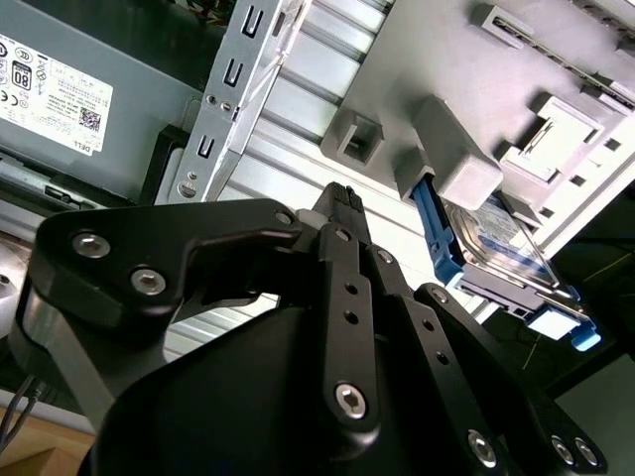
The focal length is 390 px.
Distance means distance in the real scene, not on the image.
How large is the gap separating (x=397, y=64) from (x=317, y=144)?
0.096 m

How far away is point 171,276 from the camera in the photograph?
75 mm

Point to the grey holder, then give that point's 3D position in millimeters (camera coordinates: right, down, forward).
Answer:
(397, 89), at (68, -123, 328)

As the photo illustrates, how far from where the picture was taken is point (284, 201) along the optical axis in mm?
400

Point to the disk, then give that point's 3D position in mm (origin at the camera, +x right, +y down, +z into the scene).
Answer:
(493,231), at (133, -3, 293)

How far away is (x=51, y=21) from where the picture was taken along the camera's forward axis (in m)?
0.175

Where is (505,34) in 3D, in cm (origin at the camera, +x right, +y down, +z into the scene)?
(13.6, -14.5, 27.9)

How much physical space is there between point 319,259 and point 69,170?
17.8 centimetres

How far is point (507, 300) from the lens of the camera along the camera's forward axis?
0.252 metres

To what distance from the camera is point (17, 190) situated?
0.697ft

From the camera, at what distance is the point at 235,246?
0.099 m

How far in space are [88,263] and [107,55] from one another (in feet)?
0.506

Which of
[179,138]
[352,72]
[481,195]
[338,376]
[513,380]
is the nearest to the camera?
[338,376]

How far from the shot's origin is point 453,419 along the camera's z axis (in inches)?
2.71

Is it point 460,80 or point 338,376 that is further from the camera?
point 460,80

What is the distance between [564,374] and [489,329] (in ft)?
1.489

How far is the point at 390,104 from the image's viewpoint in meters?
0.336

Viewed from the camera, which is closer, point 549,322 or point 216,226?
point 216,226

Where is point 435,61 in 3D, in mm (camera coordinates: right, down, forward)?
(96, -141, 315)
